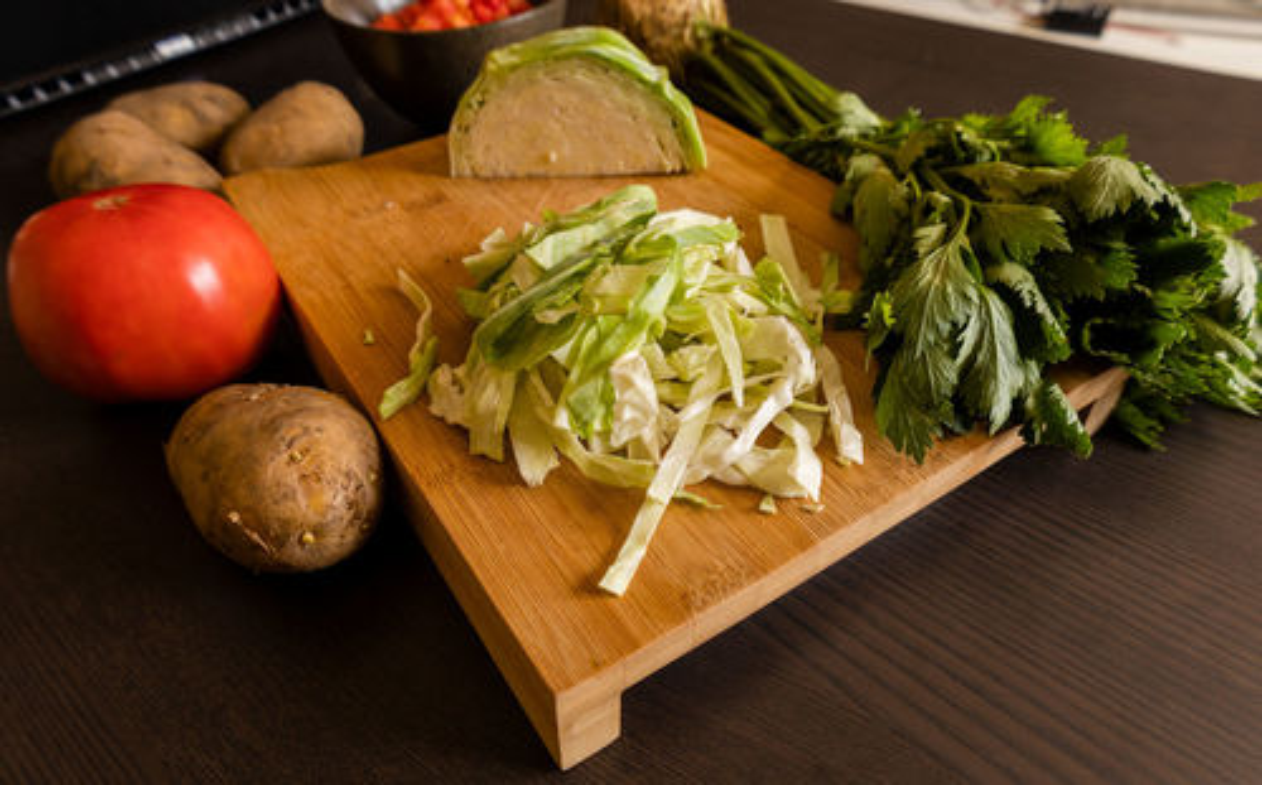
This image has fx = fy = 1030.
- In the real world, how wide is the pile of chopped cabbage? A rough figure will do. Don't use digits.
- Sixteen centimetres.
- How wide does the hand have to open to take the potato at [278, 475]? A rough figure will do. Don't use digits.
- Seven centimetres.
- How far off is the potato at [278, 475] from whoever took this picture? A rough figure will do. Don't use digits.
- Thirty-five centimetres.
